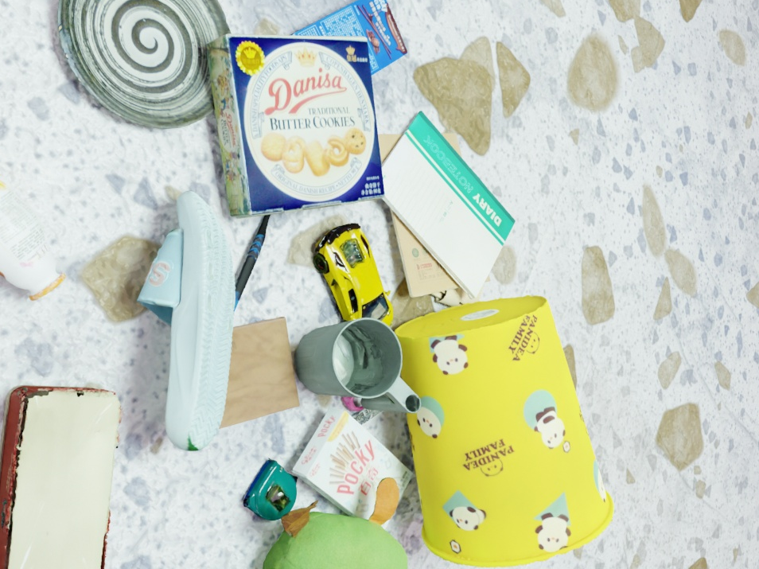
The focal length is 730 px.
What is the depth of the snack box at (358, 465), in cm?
84.2
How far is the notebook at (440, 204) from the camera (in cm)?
94.6
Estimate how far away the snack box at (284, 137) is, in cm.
78.4
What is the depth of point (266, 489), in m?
0.772
